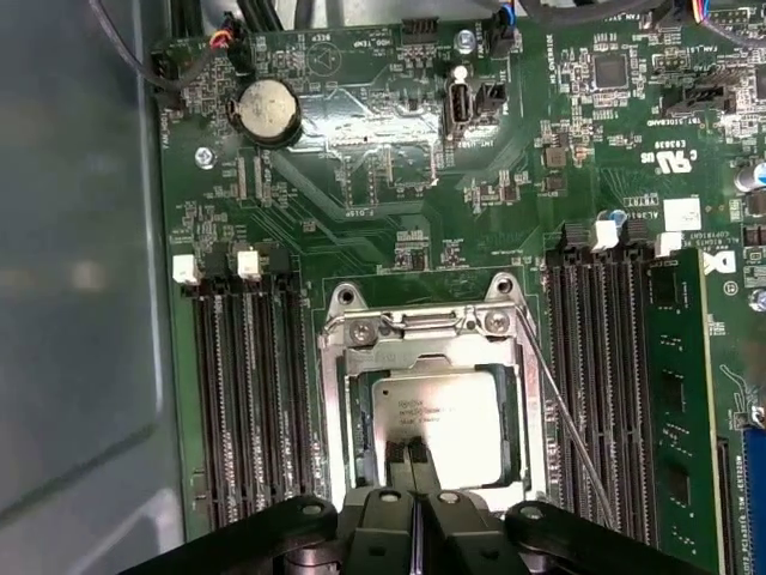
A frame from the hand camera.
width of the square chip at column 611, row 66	1.2 cm
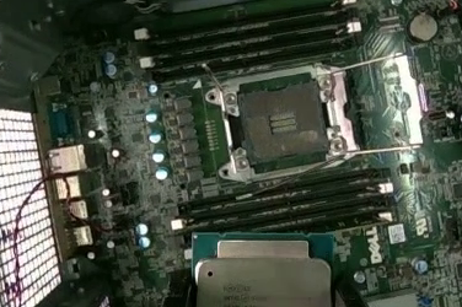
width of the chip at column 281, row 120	5.9 cm
